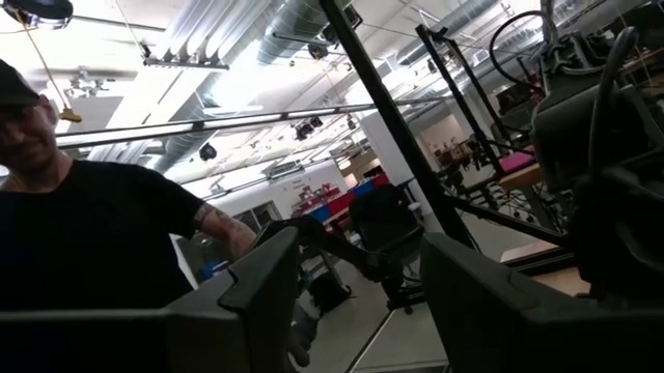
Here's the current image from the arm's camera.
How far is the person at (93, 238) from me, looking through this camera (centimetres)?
About 71.6 cm

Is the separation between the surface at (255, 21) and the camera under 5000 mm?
Yes

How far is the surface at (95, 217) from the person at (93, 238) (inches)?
About 2.0 in

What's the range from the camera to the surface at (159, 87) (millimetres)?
About 2753 mm

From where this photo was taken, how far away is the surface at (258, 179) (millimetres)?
About 5354 mm

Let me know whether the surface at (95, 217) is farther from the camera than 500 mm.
Yes

